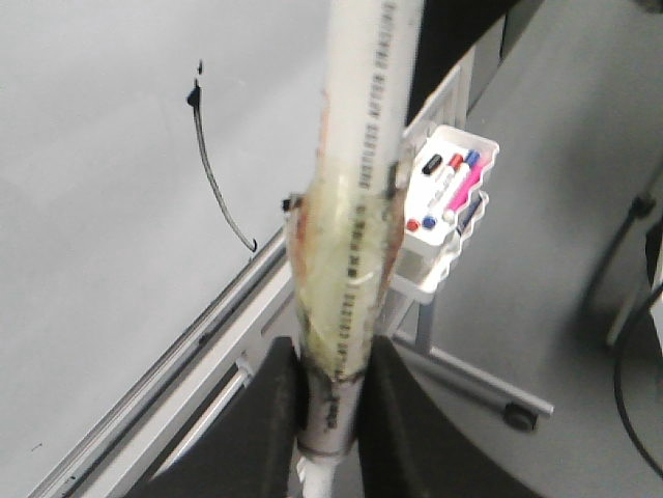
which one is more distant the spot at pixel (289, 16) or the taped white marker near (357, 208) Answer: the spot at pixel (289, 16)
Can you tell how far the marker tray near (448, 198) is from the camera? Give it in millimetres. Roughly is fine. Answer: 628 mm
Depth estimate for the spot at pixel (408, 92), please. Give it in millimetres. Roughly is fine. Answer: 75 mm
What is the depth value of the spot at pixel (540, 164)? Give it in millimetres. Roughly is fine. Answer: 1627 mm
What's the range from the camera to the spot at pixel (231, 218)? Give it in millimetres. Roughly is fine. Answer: 338 mm
